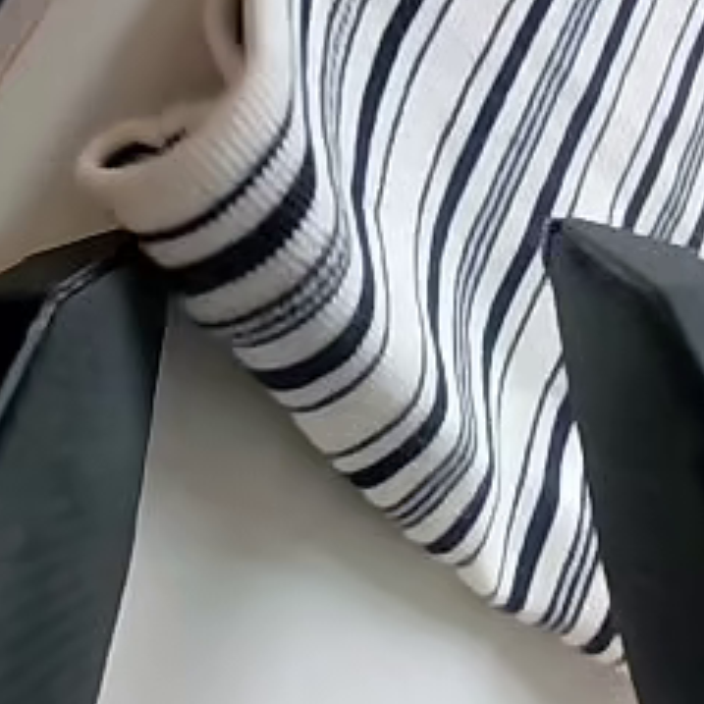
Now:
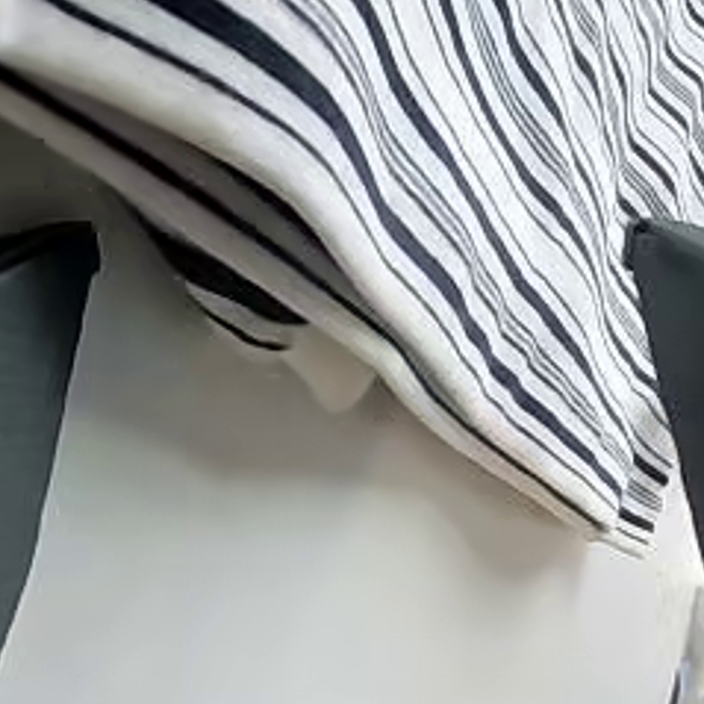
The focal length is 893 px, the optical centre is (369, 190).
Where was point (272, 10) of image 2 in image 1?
moved
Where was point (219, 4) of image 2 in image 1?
moved
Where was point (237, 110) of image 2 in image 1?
moved
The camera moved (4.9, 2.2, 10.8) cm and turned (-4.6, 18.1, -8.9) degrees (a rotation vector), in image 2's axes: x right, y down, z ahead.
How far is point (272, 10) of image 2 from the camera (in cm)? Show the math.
Match in image 1: it moved, so can't triangulate
Depth by eye: about 8.2 cm
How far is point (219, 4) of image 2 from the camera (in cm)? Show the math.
Match in image 1: it moved, so can't triangulate
Depth by eye: about 7.7 cm
